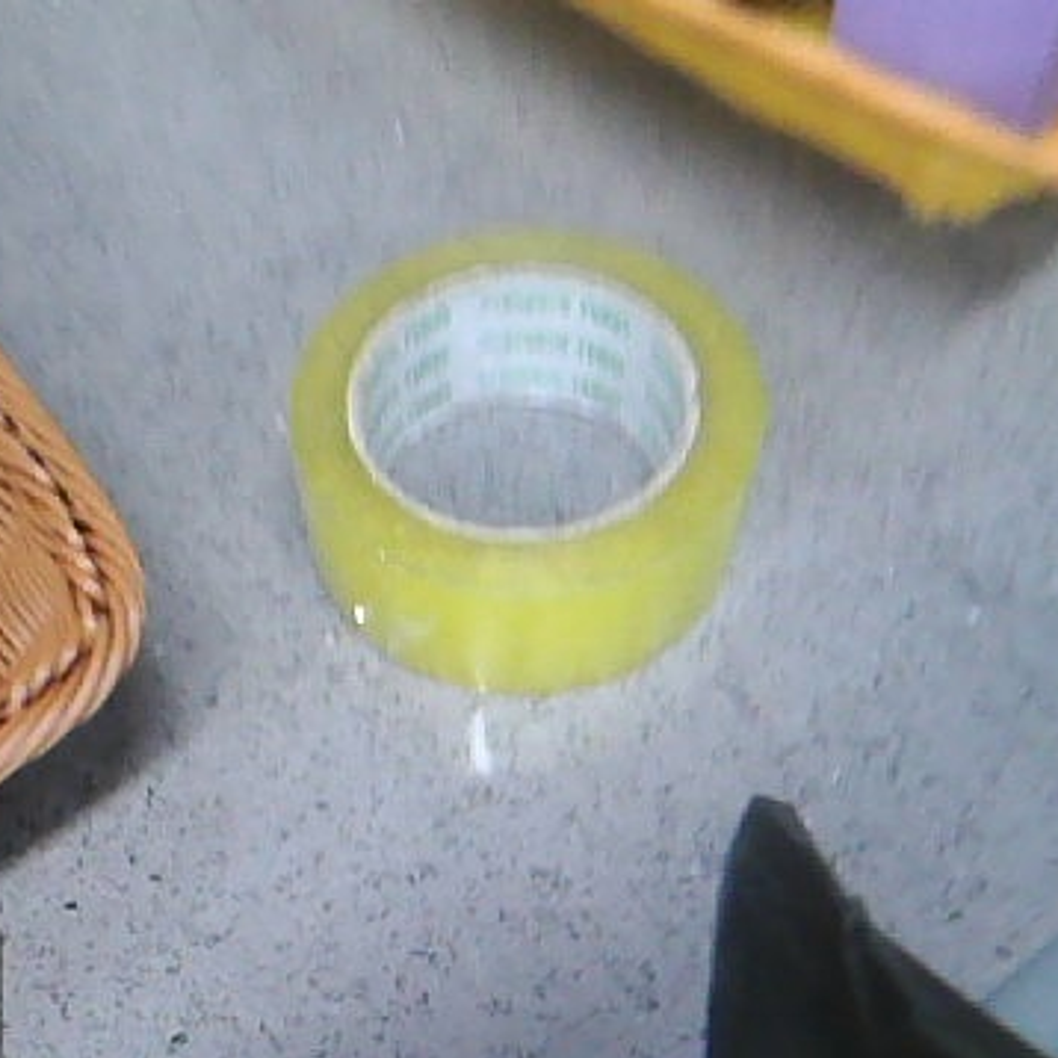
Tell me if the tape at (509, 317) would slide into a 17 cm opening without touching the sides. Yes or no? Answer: yes
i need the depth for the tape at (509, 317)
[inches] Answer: 14.6
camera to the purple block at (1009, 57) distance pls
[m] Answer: 0.376
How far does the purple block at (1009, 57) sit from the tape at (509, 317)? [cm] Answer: 14.6
